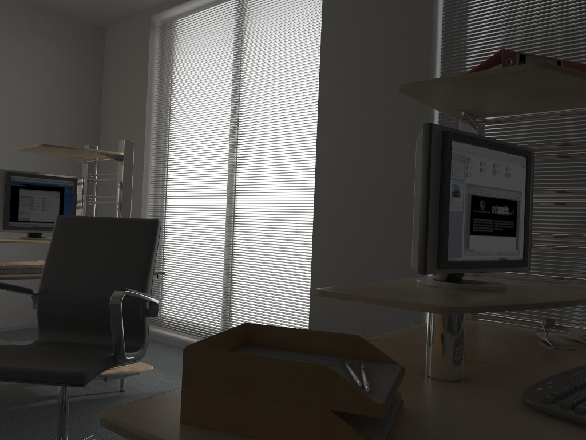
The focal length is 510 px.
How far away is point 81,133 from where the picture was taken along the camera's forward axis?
5.05m

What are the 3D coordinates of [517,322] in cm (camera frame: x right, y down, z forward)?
(77, 35, 175)

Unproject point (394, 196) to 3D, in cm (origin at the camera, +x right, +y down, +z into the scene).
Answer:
(60, -14, 300)

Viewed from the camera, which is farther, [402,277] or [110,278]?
[402,277]

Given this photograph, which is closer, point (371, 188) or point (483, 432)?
point (483, 432)

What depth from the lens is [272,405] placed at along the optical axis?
724 mm

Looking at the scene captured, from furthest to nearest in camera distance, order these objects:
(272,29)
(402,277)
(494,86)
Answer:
(272,29), (402,277), (494,86)

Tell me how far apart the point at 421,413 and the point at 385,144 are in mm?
2357

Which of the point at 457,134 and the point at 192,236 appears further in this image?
the point at 192,236

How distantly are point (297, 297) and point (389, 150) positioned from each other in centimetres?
129

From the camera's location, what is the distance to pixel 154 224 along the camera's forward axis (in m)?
2.26

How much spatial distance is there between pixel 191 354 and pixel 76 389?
270cm

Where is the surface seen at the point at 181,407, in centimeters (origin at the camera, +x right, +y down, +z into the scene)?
(-17, 28, 77)

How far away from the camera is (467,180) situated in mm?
1328

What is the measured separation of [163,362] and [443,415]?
3204mm

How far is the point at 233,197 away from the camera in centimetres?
398

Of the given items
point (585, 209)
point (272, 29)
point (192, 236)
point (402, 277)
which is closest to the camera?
point (585, 209)

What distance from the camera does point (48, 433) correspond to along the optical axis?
2.43 metres

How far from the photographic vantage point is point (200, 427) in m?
0.76

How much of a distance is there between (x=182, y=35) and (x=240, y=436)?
4312mm

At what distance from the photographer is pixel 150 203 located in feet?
15.4

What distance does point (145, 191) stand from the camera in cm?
470

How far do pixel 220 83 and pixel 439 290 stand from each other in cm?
330
